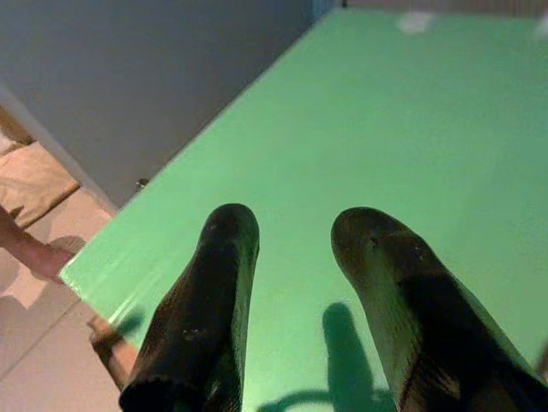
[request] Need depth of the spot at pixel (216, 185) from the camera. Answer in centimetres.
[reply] About 25.5 centimetres from the camera.
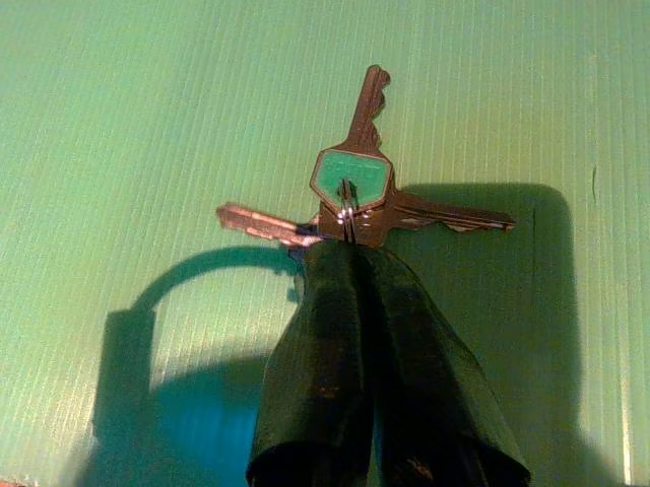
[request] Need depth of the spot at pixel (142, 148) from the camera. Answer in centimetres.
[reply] About 13.2 centimetres from the camera.
